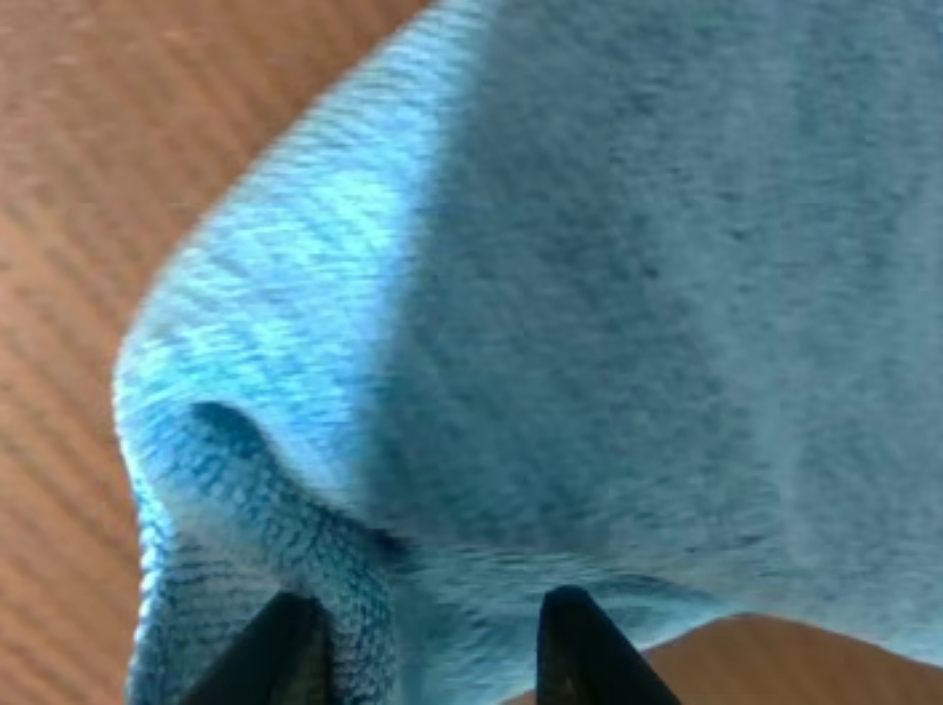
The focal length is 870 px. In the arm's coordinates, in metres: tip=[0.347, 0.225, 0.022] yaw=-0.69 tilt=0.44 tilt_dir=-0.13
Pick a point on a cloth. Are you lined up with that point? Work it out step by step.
Cloth: at (714, 303)
Where the gripper would land: (397, 612)
Gap right in the picture ≈ 0.040 m
Gap up in the picture ≈ 0.036 m
Picture right, in the arm's axes = (cos(yaw), sin(yaw)) = (cos(-0.69), sin(-0.69)) = (0.771, -0.637)
Picture up, in the arm's axes = (-sin(yaw), cos(yaw)) = (0.637, 0.771)
Move = gap right × picture right + gap up × picture up = 0.040 × (0.771, -0.637) + 0.036 × (0.637, 0.771) = (0.054, 0.002) m
Target = tip + move = (0.347, 0.225) + (0.054, 0.002) = (0.401, 0.227) m
Length of the move = √(0.054² + 0.002²) = 0.054 m
Lined up (within 0.02 m)? 0.054 ≥ 0.02, so no
